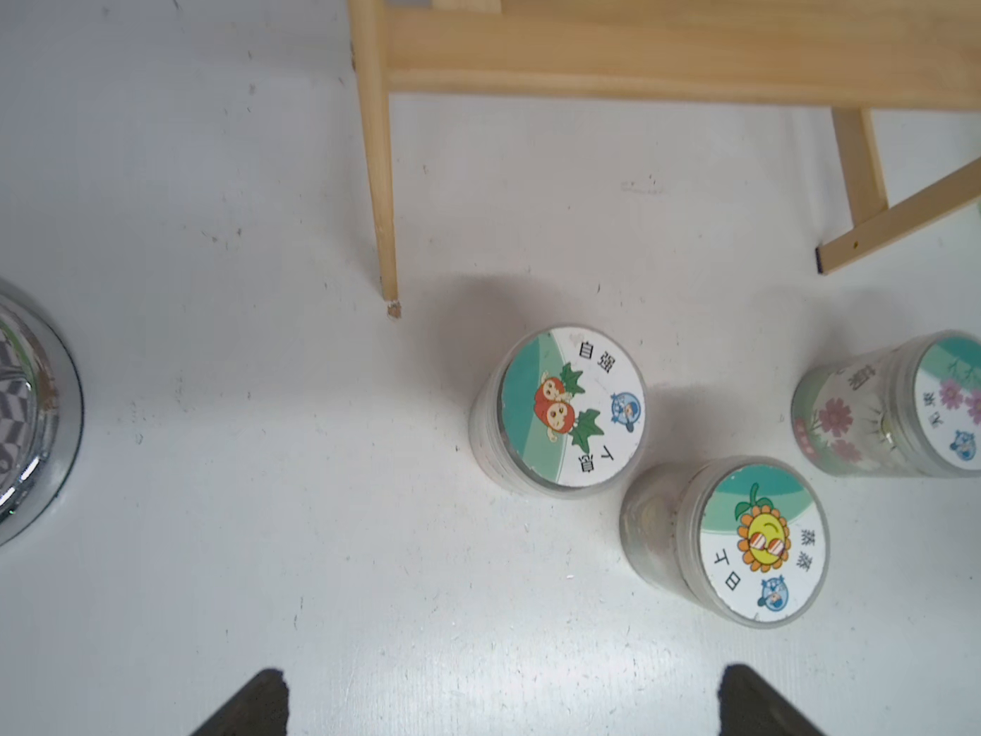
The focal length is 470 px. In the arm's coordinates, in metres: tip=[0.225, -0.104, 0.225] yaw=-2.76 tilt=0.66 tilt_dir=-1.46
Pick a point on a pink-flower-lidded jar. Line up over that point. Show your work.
Pink-flower-lidded jar: pixel (912, 408)
Spot straight below the gripper: (416, 554)
Offset right in the picture ≈ 0.279 m
Offset up in the picture ≈ 0.080 m
Picture right, in the arm's axes = (cos(yaw), sin(yaw)) = (cos(-2.76), sin(-2.76)) = (-0.928, -0.372)
Picture up, in the arm's axes = (-sin(yaw), cos(yaw)) = (0.372, -0.928)
Move = offset right · picture right + offset up · picture up = 0.279 · (-0.928, -0.372) + 0.080 · (0.372, -0.928) = (-0.229, -0.178) m
New position = tip + move = (0.225, -0.104) + (-0.229, -0.178) = (-0.004, -0.282) m
Distance to move = √((-0.229)² + (-0.178)²) = 0.290 m
Lined up before the move (within 0.02 m)? 0.290 ≥ 0.02, so no
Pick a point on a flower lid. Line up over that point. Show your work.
Flower lid: pixel (964, 390)
Spot straight below the gripper: (416, 554)
Offset right in the picture ≈ 0.317 m
Offset up in the picture ≈ 0.091 m
Picture right, in the arm's axes = (cos(yaw), sin(yaw)) = (cos(-2.76), sin(-2.76)) = (-0.928, -0.372)
Picture up, in the arm's axes = (-sin(yaw), cos(yaw)) = (0.372, -0.928)
Move = offset right · picture right + offset up · picture up = 0.317 · (-0.928, -0.372) + 0.091 · (0.372, -0.928) = (-0.260, -0.202) m
New position = tip + move = (0.225, -0.104) + (-0.260, -0.202) = (-0.035, -0.306) m
Distance to move = √((-0.260)² + (-0.202)²) = 0.329 m
Lined up before the move (within 0.02 m)? 0.329 ≥ 0.02, so no
